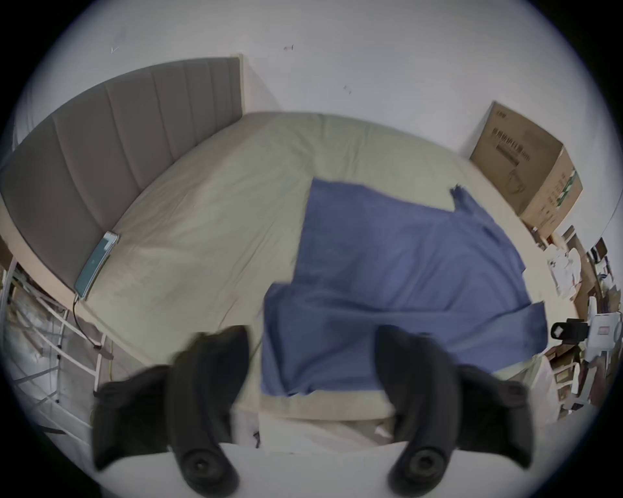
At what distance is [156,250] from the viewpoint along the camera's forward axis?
24.9cm

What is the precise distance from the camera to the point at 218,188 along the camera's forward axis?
358mm

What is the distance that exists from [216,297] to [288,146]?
0.48 meters

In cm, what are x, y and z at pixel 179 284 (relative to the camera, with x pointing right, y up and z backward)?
(-19.1, -5.0, -22.0)

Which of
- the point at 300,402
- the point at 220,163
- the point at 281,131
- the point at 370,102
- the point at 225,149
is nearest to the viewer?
the point at 300,402

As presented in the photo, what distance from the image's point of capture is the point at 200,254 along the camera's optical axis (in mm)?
256

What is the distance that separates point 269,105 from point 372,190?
0.92 metres

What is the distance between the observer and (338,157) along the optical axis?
18.96 inches

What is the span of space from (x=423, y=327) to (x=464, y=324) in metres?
0.09

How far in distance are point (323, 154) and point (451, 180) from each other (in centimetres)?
48.3

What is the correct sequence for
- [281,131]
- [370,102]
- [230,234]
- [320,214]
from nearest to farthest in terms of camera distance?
[230,234] → [320,214] → [281,131] → [370,102]

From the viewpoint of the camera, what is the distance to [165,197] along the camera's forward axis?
33.6 cm

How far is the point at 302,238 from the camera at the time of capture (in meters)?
0.29

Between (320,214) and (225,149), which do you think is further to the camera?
(225,149)

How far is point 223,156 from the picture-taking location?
0.46 m

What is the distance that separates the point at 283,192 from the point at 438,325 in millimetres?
363

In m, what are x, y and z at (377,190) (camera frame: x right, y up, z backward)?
(0.152, 0.137, -0.396)

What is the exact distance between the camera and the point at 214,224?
294 millimetres

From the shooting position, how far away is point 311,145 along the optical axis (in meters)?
0.53

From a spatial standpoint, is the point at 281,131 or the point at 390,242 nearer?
the point at 390,242

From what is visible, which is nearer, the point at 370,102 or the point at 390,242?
the point at 390,242

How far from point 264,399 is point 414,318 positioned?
0.697 feet

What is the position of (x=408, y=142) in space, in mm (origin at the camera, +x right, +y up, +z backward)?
(456, 508, -703)
